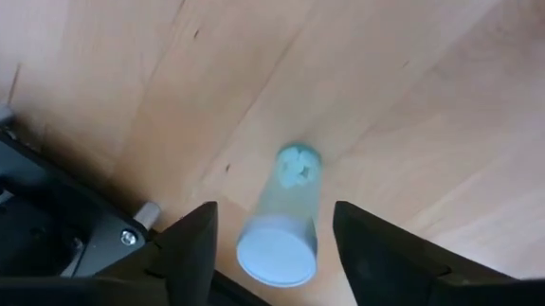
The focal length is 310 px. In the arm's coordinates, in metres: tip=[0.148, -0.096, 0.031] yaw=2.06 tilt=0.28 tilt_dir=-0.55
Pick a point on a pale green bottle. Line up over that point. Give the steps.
Pale green bottle: pixel (282, 219)
Going straight down, the gripper lands at: (274, 218)
Error right in the picture ~ 0.004 m
Error up in the picture ~ 0.005 m
Picture right, in the arm's axes = (cos(yaw), sin(yaw)) = (cos(2.06), sin(2.06)) = (-0.470, 0.883)
Picture up, in the arm's axes = (-sin(yaw), cos(yaw)) = (-0.883, -0.470)
Move = error right * picture right + error up * picture up = 0.004 * (-0.470, 0.883) + 0.005 * (-0.883, -0.470) = (-0.006, 0.001) m
Target = tip + move = (0.148, -0.096) + (-0.006, 0.001) = (0.142, -0.095) m
Distance to move = sqrt((-0.006)**2 + 0.001**2) = 0.006 m
Lined up before the move (within 0.02 m)? 0.006 < 0.02, so yes
